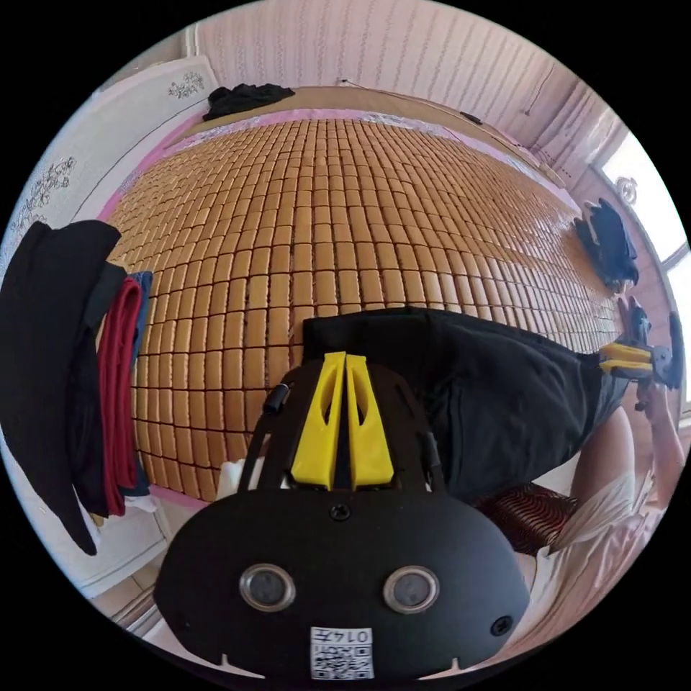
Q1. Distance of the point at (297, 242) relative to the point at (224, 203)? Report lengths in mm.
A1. approximately 196 mm

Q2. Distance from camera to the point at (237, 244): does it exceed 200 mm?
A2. yes

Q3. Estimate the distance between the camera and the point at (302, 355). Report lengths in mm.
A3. approximately 217 mm

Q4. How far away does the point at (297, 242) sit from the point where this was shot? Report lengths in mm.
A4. approximately 246 mm

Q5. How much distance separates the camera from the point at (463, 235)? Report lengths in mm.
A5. approximately 288 mm

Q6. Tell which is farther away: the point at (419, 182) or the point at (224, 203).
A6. the point at (419, 182)

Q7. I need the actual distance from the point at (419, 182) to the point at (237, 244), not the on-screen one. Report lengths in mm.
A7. approximately 370 mm

